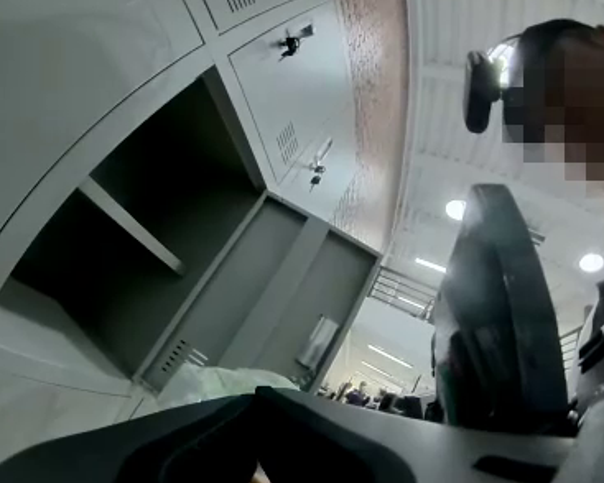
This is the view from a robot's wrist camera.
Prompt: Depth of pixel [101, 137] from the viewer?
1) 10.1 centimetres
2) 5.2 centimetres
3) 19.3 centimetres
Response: 3) 19.3 centimetres

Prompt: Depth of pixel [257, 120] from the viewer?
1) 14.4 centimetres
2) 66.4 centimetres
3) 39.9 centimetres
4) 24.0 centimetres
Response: 3) 39.9 centimetres

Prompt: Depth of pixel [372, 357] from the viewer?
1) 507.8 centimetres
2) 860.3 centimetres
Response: 1) 507.8 centimetres

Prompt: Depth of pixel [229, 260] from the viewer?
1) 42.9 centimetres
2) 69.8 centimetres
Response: 1) 42.9 centimetres

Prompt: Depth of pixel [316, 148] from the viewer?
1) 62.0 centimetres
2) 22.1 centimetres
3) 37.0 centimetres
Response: 1) 62.0 centimetres

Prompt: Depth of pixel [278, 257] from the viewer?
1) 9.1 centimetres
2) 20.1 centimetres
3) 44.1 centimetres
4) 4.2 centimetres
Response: 3) 44.1 centimetres

